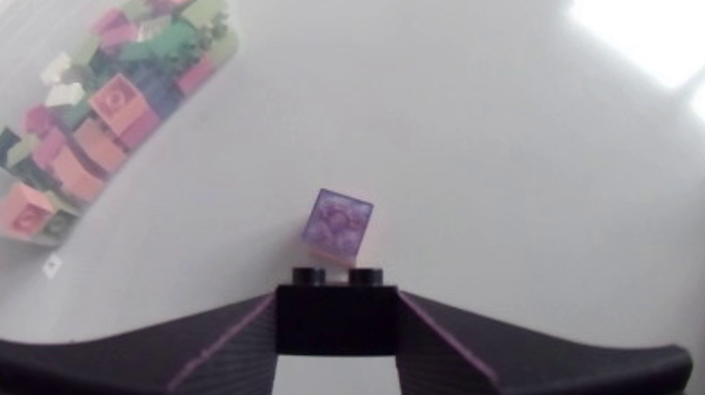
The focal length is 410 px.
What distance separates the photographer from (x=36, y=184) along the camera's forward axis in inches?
7.92

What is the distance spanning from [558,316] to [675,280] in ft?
0.38

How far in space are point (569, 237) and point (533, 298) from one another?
0.169 feet

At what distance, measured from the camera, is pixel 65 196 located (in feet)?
0.76

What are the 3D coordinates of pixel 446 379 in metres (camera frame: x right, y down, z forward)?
(0.016, 0.031, 0.063)

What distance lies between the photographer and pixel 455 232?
0.26 meters

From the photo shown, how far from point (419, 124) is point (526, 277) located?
0.421 ft

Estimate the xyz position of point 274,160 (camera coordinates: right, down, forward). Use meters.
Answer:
(-0.054, -0.025, 0.276)

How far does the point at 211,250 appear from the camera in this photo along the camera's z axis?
0.26m

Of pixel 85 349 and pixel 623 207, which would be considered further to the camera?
pixel 623 207

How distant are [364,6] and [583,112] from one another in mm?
204

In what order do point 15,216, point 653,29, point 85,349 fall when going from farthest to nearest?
1. point 653,29
2. point 15,216
3. point 85,349

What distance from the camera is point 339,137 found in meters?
0.28

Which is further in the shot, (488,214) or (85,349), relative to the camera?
(488,214)

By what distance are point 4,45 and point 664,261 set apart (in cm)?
42.9

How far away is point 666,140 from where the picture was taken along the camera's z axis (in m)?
0.28

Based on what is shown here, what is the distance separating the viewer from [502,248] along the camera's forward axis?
253mm

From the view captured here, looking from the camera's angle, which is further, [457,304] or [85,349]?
[457,304]

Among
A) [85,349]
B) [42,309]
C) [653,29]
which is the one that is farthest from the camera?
[653,29]

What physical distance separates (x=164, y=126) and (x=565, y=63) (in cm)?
33.4

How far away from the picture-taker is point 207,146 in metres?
0.28

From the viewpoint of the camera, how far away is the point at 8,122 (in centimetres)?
15.5

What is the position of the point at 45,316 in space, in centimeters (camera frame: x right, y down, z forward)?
(-23.3, 9.3, 23.7)
